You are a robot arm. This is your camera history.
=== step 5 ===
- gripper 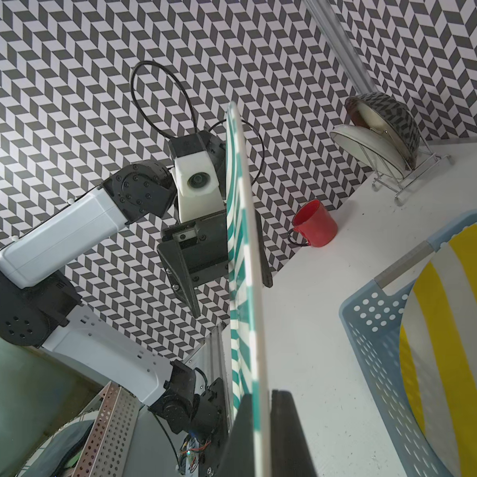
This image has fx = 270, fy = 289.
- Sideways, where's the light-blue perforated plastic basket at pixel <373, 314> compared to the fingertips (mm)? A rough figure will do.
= right 179
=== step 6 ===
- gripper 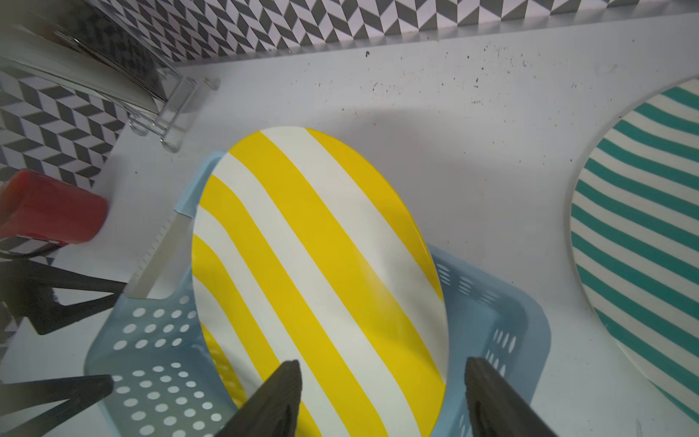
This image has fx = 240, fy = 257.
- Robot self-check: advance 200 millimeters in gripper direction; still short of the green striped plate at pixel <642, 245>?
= no
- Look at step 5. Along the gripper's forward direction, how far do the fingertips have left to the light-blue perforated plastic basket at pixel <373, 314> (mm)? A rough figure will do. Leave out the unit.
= 238
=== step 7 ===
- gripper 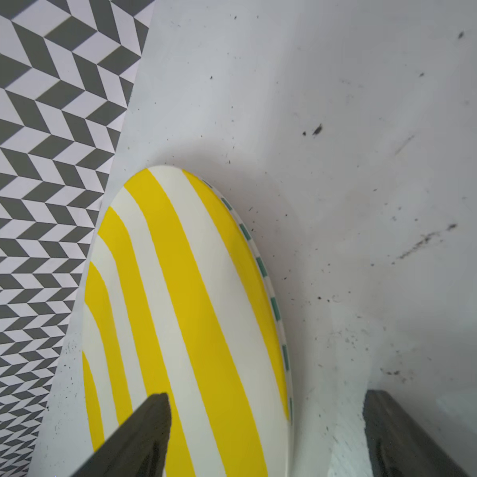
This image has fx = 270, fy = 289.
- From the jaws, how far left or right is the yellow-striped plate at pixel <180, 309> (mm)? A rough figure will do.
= left 40
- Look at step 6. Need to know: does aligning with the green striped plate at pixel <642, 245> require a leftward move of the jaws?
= no
